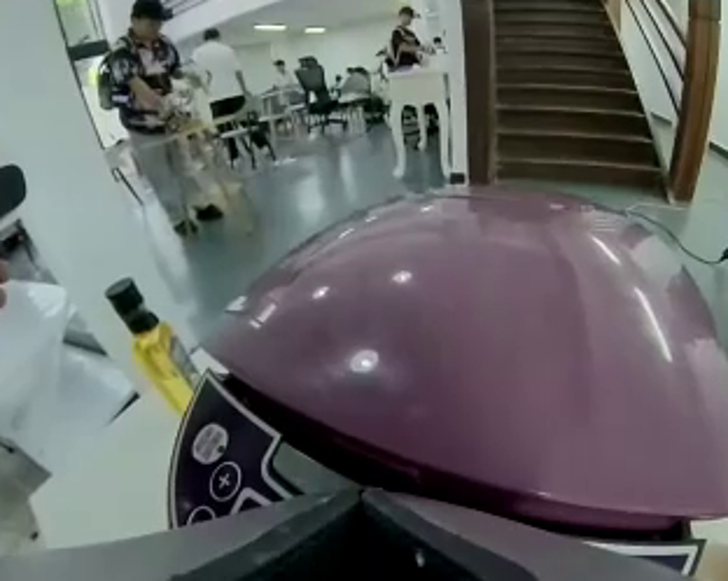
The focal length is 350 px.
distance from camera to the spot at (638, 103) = 2.17 metres
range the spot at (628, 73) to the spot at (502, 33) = 1.22 metres
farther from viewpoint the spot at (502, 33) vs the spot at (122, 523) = the spot at (502, 33)
